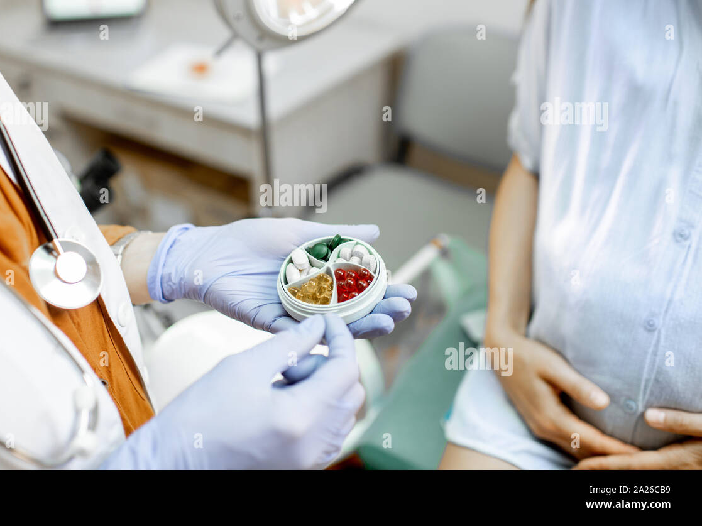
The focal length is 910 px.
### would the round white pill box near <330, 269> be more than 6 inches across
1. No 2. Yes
1

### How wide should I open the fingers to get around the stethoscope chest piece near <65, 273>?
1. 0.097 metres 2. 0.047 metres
2

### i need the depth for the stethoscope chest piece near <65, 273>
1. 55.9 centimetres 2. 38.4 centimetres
1

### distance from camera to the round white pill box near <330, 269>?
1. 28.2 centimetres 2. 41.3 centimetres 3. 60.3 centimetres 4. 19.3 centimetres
3

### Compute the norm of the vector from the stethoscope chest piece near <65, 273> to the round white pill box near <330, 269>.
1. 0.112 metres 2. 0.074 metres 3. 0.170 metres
3

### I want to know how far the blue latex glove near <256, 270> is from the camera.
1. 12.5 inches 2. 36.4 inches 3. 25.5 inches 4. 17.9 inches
3

